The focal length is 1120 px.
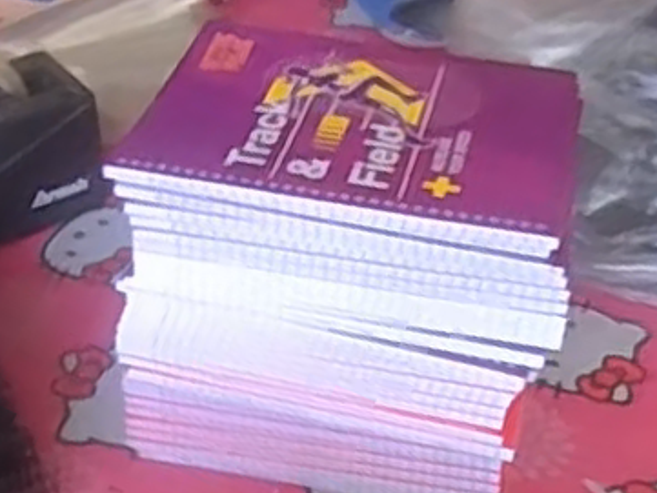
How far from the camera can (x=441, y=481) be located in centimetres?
57.0

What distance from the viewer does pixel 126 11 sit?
963 millimetres

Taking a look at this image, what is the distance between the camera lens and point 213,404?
1.893 ft

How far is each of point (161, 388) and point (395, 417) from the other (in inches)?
4.83

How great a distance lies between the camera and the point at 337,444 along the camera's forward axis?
0.577 metres

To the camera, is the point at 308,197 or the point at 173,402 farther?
the point at 173,402

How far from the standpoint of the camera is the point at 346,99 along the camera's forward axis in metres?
0.546

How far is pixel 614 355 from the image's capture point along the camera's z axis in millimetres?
680

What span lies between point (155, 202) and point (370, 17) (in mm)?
551

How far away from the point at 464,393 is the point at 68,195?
0.347 m

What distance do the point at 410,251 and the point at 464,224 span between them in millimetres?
32

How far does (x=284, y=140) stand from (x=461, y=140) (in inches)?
3.20

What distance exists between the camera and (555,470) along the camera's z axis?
24.04 inches

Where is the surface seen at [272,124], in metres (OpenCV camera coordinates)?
(-0.027, -0.057, 0.525)

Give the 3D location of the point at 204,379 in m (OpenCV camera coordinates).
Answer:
(-0.064, 0.068, 0.569)

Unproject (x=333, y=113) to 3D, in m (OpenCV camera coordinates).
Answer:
(0.002, -0.064, 0.536)

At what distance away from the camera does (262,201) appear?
48.7 cm

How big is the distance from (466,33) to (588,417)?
250 millimetres

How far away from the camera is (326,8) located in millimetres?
1048
